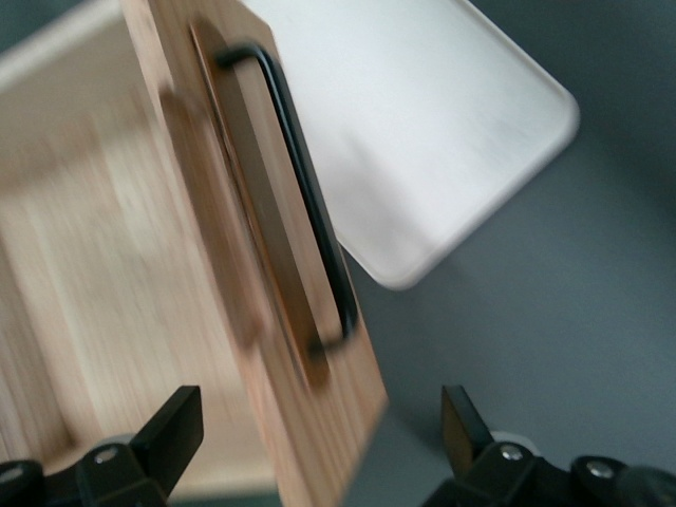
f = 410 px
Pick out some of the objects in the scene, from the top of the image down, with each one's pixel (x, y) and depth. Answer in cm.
- white tray: [419, 119], 43.1 cm
- wooden drawer: [151, 245], 29.9 cm

